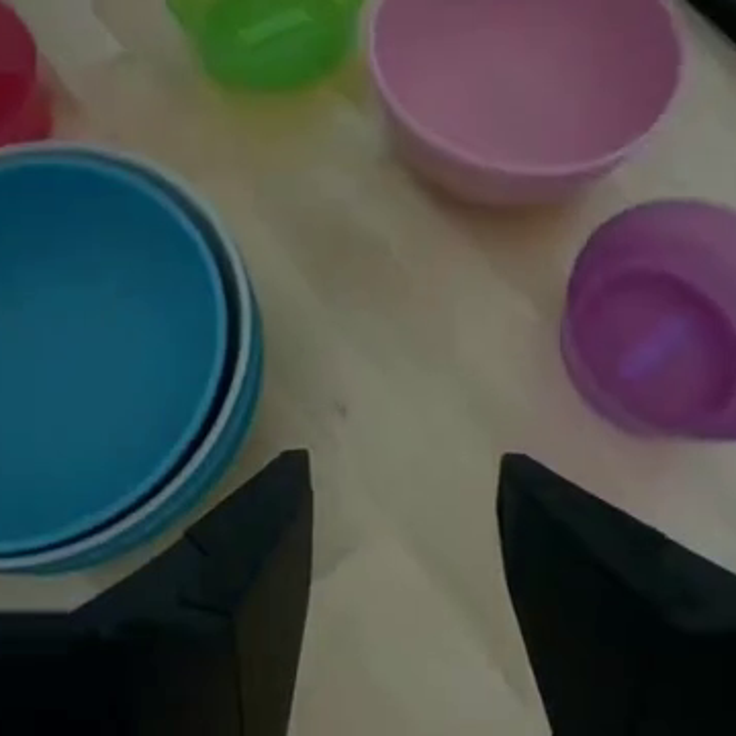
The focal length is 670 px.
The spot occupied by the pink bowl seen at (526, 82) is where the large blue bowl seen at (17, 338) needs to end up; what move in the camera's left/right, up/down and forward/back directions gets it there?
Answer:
Right: 25.0 centimetres, then up: 14.9 centimetres, then forward: 7.9 centimetres.
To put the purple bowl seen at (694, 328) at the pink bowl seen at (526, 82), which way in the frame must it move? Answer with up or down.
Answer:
Up.
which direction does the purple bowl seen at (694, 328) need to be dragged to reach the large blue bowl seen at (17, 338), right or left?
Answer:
Left.
